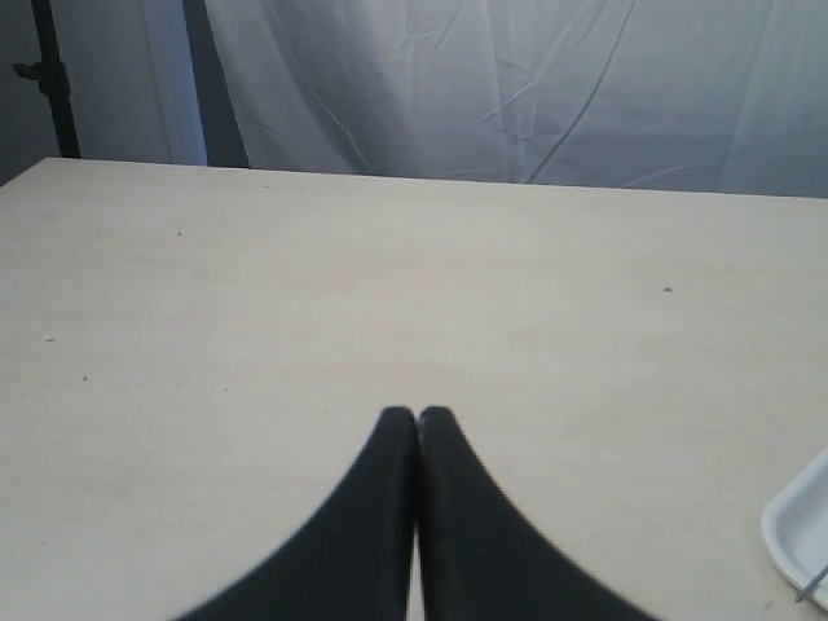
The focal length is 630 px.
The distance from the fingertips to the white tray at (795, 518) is twenty-nine centimetres.
